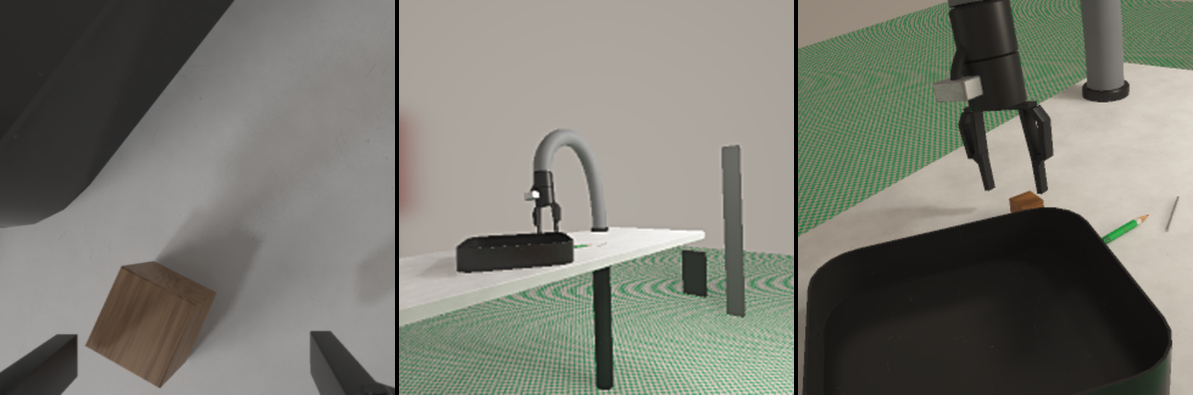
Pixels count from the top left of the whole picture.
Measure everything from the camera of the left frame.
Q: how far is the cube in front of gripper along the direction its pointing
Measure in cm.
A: 0.7 cm.
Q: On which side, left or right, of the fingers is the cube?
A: Left.
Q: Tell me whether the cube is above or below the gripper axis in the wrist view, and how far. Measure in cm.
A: Up: 0.9 cm.
